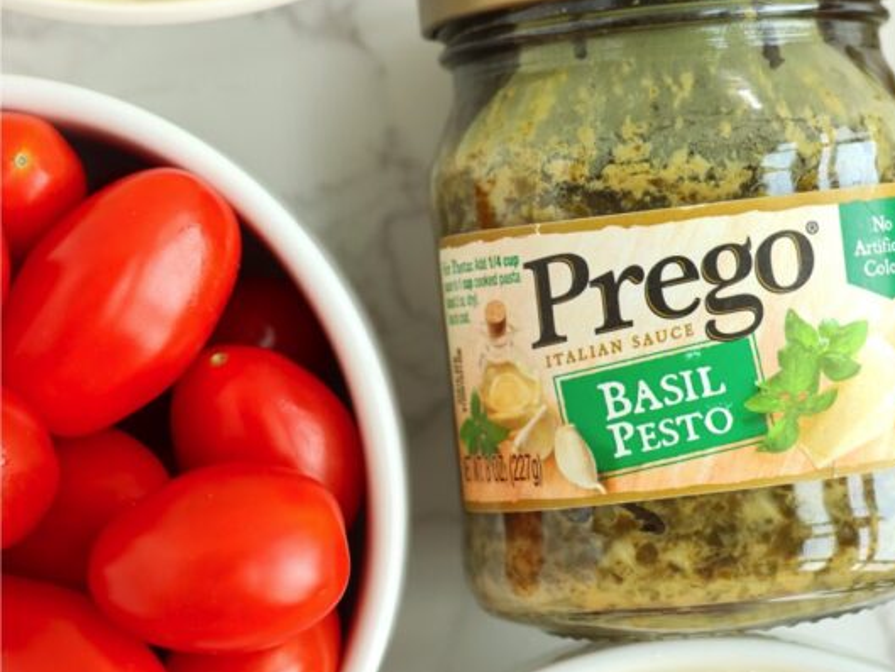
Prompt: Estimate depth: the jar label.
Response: 34.2 centimetres from the camera.

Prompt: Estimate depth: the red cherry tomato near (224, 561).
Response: 33.5 centimetres from the camera.

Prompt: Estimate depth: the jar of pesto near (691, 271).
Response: 34.1 centimetres from the camera.

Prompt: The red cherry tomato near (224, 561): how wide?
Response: Roughly 2.5 centimetres.

